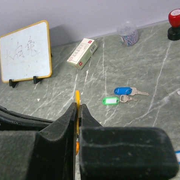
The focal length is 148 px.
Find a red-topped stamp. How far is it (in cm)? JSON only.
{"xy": [176, 22], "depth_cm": 37.4}
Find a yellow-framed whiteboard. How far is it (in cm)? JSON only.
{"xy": [26, 50], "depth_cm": 59.3}
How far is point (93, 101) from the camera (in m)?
0.429
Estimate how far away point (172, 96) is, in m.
0.338
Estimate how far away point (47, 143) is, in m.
0.041
